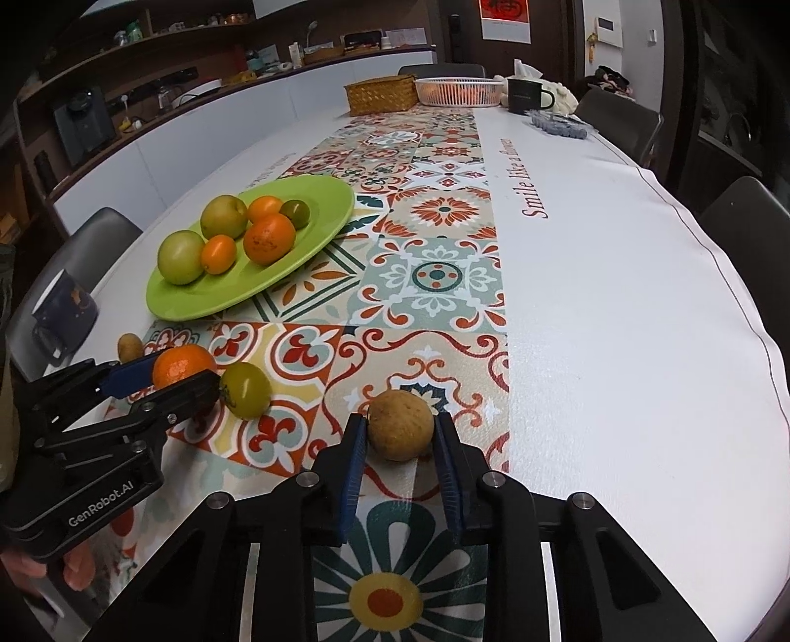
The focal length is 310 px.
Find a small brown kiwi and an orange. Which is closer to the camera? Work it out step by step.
Small brown kiwi: at (399, 418), depth ~ 10.7 cm
Orange: at (270, 239), depth ~ 19.6 cm
Depths: 10.7 < 19.6
Answer: small brown kiwi
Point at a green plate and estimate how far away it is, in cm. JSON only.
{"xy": [330, 199], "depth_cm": 25.3}
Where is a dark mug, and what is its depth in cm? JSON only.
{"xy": [525, 97], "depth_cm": 50.2}
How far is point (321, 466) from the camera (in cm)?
8.5
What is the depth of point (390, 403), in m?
0.111
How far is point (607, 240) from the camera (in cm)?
20.7
